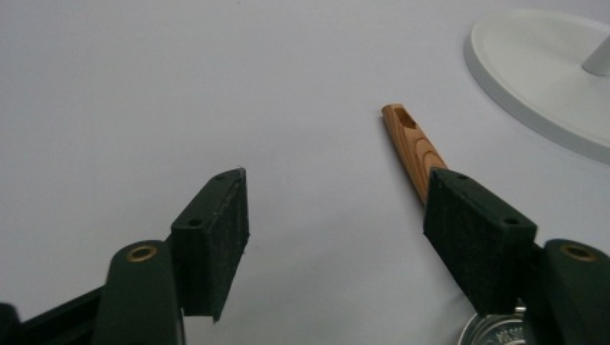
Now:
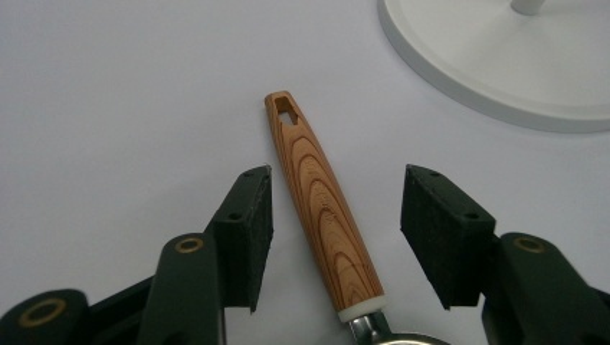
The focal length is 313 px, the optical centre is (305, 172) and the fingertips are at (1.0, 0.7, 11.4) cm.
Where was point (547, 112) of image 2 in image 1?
out of view
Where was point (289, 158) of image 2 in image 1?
[413, 153]
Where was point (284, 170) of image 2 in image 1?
[406, 162]
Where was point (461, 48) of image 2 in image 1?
[542, 92]
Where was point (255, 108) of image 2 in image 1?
[371, 116]
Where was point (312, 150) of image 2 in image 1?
[432, 148]
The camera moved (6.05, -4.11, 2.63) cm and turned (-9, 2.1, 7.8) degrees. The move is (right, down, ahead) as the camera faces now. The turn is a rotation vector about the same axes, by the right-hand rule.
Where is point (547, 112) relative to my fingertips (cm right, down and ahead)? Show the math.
In image 1: out of view, so can't triangulate
Depth ≈ 18.3 cm
Right of the camera ≈ 14.3 cm
Down from the camera ≈ -3.5 cm
Offset = (right, down, depth) - fingertips = (14.3, -3.5, 18.3) - (1.0, 0.7, 11.4) = (13.3, -4.2, 6.9) cm
Between the fingers? no
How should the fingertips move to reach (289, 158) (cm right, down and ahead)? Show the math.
In image 1: (413, 153)
Lens distortion: small
Without the rotation = (413, 153) rotated by (9, -2.1, -7.8) degrees = (396, 89)
Shift in x = 396 - 289 = 107 px
Pixels from centre = 396 - 305 = 91 px
Depth = (focal length * move right - pixels from centre * move ahead) / shift = (313 * 6.05 - 91 * 2.63) / 107 = (1893.65 - 239.33) / 107 = 1654.32 / 107 = 15.5 cm
Right of the camera = (x - centre x) * depth / focal length = (289 - 305) * 15.5 / 313 = -0.8 cm
Down from the camera = (y - centre y) * depth / focal length = (158 - 172) * 15.5 / 313 = -0.7 cm
Offset = (right, down, depth) - fingertips = (-0.8, -0.7, 15.5) - (1.0, 0.7, 11.4) = (-1.8, -1.4, 4.1) cm
Between the fingers? no
